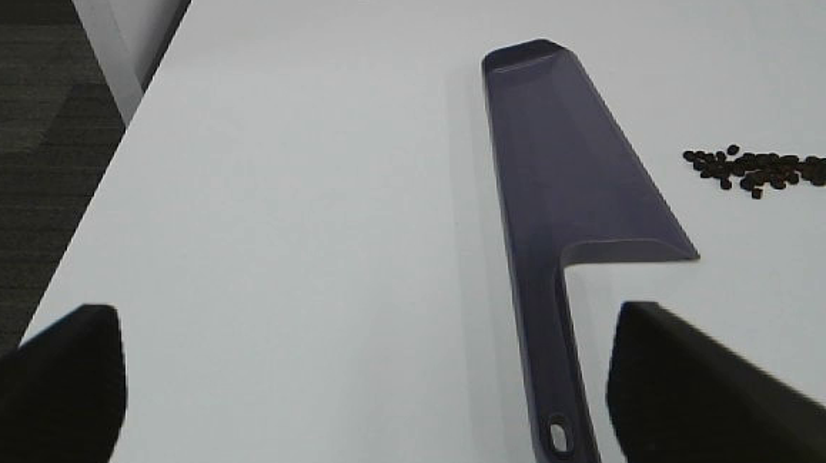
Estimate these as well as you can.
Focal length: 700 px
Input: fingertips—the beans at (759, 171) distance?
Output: I estimate 431 millimetres.
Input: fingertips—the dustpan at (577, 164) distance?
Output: I estimate 386 millimetres.
